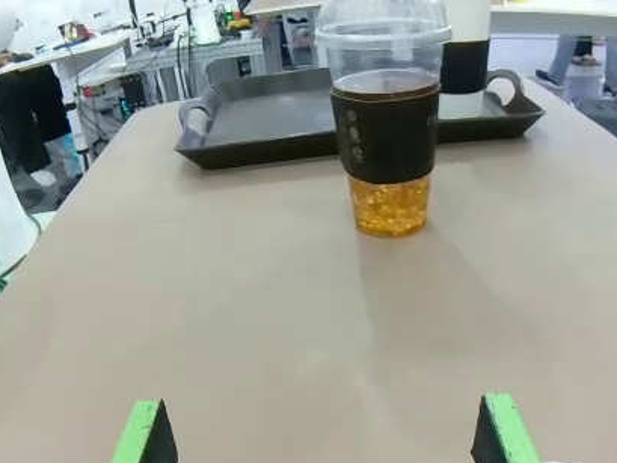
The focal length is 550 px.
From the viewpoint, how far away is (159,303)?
356mm

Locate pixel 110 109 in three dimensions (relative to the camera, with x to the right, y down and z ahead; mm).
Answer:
(-980, -609, 2552)

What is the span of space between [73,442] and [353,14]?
11.55 inches

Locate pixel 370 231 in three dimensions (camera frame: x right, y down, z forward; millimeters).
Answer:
(45, 0, 399)

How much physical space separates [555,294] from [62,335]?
32.0cm

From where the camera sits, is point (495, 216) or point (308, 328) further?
point (495, 216)

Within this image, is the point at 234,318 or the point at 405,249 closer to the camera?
the point at 234,318

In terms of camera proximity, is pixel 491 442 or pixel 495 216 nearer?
pixel 491 442

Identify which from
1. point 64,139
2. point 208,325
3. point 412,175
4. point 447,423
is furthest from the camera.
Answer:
point 64,139

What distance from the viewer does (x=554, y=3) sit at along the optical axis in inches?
67.65

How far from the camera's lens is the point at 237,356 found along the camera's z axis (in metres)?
0.30

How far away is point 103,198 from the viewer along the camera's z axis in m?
0.53

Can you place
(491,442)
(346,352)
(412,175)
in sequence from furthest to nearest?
(412,175), (346,352), (491,442)

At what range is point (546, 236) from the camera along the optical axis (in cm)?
37.4

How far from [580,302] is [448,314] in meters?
0.08

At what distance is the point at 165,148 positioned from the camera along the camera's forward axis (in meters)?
0.64

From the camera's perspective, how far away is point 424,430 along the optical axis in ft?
0.78

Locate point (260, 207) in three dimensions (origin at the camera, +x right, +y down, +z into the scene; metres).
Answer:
(-0.041, -0.021, 0.466)

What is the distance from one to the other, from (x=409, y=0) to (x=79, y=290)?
1.007 feet

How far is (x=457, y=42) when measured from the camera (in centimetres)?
53.6

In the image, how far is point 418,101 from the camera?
34.0 cm

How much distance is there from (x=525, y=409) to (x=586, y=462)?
0.04m

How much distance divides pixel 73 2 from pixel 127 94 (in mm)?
494
